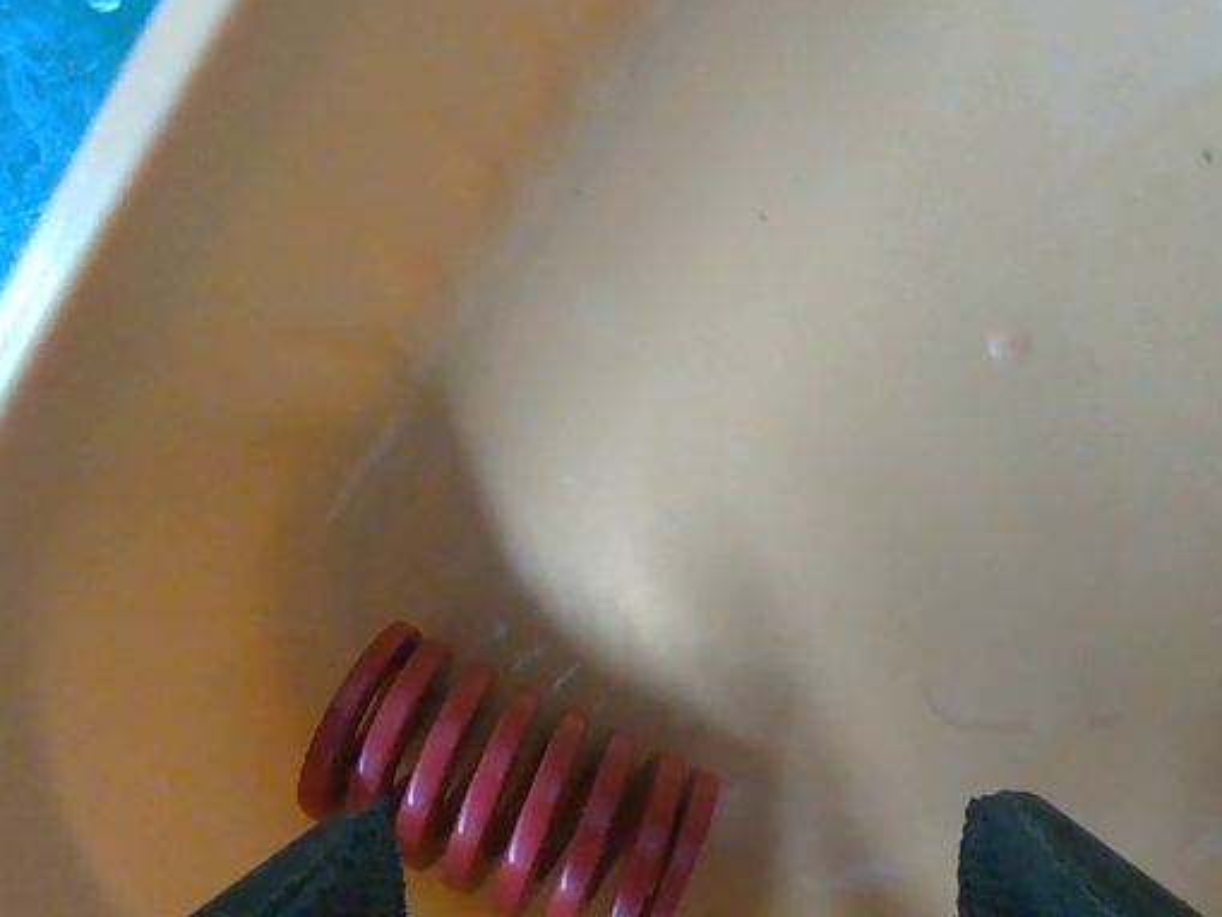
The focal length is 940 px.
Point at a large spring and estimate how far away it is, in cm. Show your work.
Location: (548, 814)
Edges: (327, 708), (687, 882)
Size in the image = sqrt((687 - 327)**2 + (882 - 708)**2) = 400 px
Actual size ~ 5.6 cm
Depth = focal length * actual size / size in the image = 940 * 5.6 / 400 = 13.2 cm
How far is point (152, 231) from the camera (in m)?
0.089
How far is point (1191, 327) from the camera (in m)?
0.129
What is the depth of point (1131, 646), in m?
0.135
